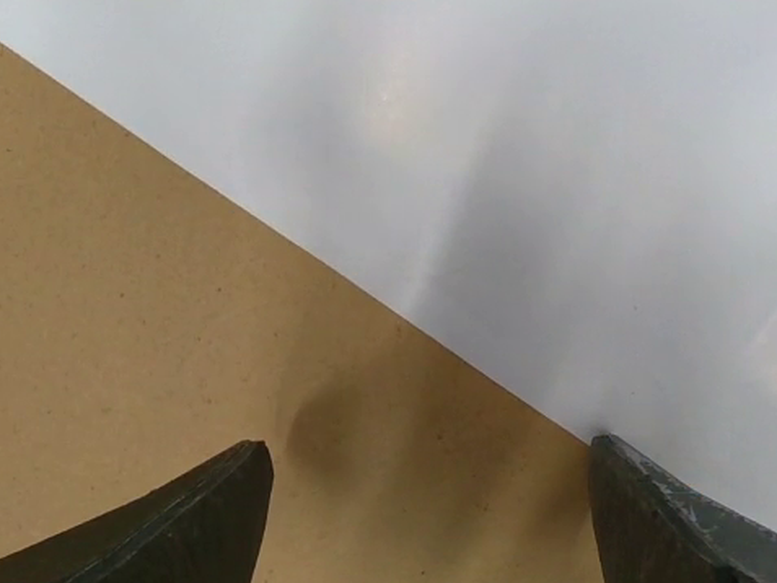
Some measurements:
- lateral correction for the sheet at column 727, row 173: right 0.060 m
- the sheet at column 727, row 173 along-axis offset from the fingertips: 0.036 m
